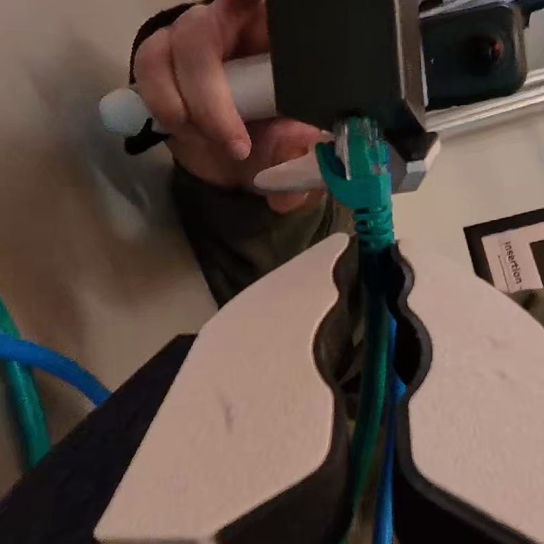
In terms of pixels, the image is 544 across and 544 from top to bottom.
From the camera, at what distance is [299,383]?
8.4cm

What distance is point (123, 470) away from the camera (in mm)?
75

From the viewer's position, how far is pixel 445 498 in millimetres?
64

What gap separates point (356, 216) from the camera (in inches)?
4.88

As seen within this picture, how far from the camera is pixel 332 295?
0.333 ft

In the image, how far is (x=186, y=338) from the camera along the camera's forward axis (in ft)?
0.318

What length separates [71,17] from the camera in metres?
0.280

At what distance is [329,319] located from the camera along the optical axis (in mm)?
97

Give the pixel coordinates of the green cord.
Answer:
[370, 229]

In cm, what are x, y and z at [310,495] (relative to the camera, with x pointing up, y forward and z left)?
(-2.8, 6.8, -0.6)
